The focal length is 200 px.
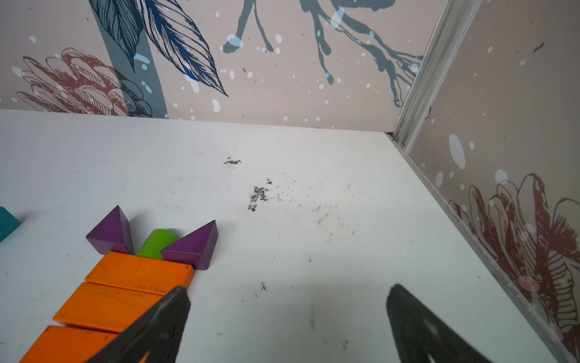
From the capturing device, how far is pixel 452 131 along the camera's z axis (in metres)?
0.377

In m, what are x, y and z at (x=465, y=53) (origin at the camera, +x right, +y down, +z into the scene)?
(0.314, -0.209, 0.358)

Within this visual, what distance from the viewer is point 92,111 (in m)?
0.467

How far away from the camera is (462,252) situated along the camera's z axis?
0.259 metres

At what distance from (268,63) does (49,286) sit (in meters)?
0.443

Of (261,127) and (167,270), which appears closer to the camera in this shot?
(167,270)

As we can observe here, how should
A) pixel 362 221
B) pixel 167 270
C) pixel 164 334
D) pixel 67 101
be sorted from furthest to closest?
1. pixel 67 101
2. pixel 362 221
3. pixel 167 270
4. pixel 164 334

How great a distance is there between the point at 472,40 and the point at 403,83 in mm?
126

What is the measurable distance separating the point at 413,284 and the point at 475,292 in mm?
68

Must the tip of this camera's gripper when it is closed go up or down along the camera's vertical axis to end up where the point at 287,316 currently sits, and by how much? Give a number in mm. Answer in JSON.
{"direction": "down", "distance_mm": 69}

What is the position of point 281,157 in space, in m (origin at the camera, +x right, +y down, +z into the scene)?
(-0.011, -0.040, 0.383)

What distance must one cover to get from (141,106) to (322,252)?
0.500 m

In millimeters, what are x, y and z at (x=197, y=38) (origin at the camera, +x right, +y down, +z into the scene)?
(-180, -261, 402)

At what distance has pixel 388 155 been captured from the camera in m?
0.418

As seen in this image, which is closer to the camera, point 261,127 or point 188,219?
point 188,219

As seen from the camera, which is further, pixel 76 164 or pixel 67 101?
pixel 67 101

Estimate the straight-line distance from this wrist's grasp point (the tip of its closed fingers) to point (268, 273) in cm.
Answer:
13.2

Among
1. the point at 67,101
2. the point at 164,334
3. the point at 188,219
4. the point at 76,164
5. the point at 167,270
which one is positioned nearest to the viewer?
the point at 164,334

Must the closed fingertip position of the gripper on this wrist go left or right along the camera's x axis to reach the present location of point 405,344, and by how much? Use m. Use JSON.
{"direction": "right", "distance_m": 0.047}

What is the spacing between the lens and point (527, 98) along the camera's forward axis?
0.261 m

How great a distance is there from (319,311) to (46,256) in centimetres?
28.8

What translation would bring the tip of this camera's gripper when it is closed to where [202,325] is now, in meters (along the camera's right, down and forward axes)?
(-0.076, 0.069, 0.085)

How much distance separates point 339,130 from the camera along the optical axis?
0.482 meters

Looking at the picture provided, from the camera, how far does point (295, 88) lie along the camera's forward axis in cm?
46.1

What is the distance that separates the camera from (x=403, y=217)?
29.7 cm

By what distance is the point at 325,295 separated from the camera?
20.8cm

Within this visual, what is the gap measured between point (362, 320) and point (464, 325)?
0.101m
